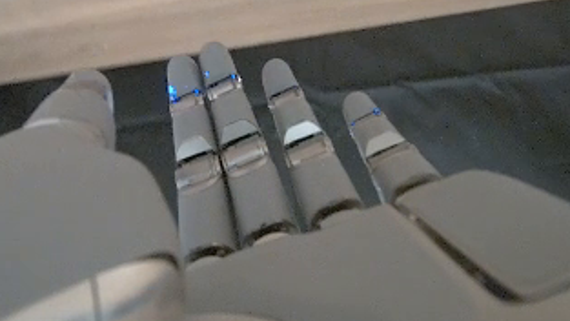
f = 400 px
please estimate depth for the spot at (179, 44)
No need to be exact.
51 centimetres

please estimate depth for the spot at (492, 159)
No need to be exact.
49 centimetres

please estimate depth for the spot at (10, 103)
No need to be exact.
63 centimetres

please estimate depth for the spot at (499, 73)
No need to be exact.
49 centimetres

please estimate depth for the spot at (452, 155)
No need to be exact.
49 centimetres

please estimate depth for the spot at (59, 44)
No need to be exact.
47 centimetres

